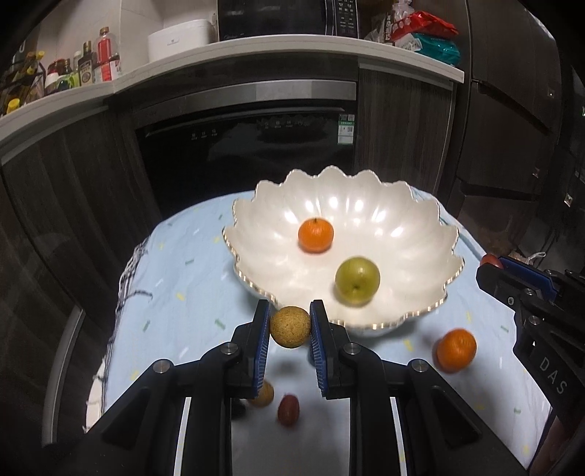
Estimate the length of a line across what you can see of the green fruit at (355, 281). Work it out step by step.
Real span ≈ 4.6 cm
Edge pixels: (334, 278), (379, 285)
Span in pixels = √((379 − 334)² + (285 − 278)²) = 46 px
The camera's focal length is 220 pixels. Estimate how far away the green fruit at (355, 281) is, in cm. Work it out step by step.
Distance = focal length × real span ÷ span in pixels = 220 × 4.6 ÷ 46 = 22.0 cm
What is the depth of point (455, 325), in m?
0.20
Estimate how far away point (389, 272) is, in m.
0.26
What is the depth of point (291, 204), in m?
0.34
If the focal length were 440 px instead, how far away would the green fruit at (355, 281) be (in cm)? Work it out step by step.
Distance = focal length × real span ÷ span in pixels = 440 × 4.6 ÷ 46 = 44.0 cm
